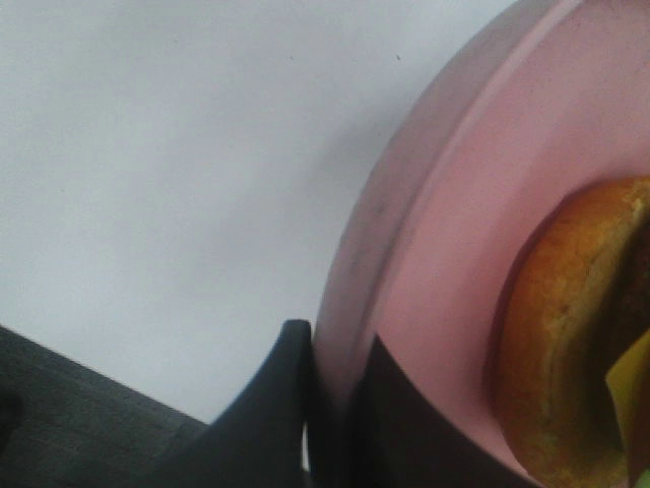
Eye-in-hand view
I need to know if the burger seen at (570, 337) is closer than 30 cm to the camera.
A) No B) Yes
B
depth of the spot at pixel (26, 467)
A) 92.3 cm B) 26.5 cm C) 172.1 cm D) 49.5 cm
A
Which is further into the scene, the spot at pixel (181, 215) or the spot at pixel (352, 305)?
A) the spot at pixel (352, 305) B) the spot at pixel (181, 215)
B
What depth would a depth sensor at the camera report for the spot at pixel (12, 437)?
A) 29.8 cm B) 90.6 cm C) 52.0 cm
B
The spot at pixel (353, 406) or the spot at pixel (463, 178): which one is farther away from the camera?
A) the spot at pixel (463, 178) B) the spot at pixel (353, 406)
A
The spot at pixel (102, 358) is how far from the camera?
A) 4.7 cm B) 22.3 cm C) 13.3 cm D) 7.9 cm
B
